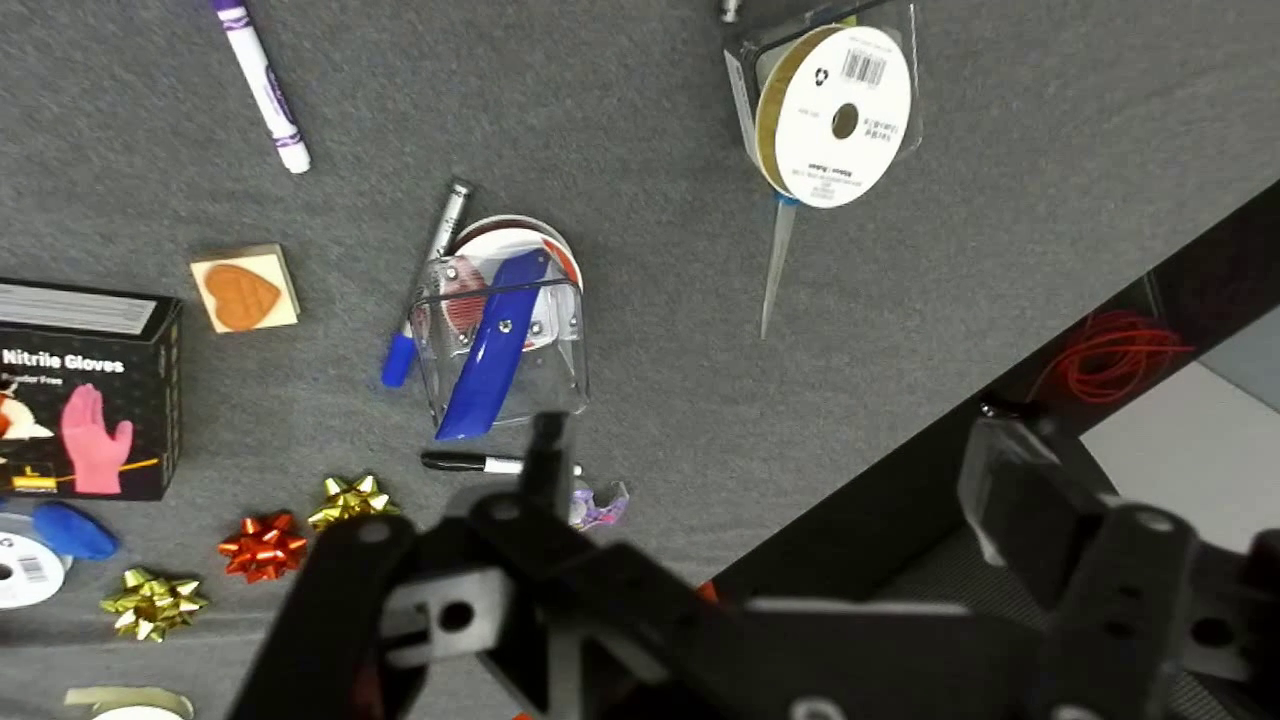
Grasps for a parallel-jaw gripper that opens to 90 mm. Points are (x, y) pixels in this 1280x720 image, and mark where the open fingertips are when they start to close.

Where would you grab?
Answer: [[224, 228], [274, 332]]

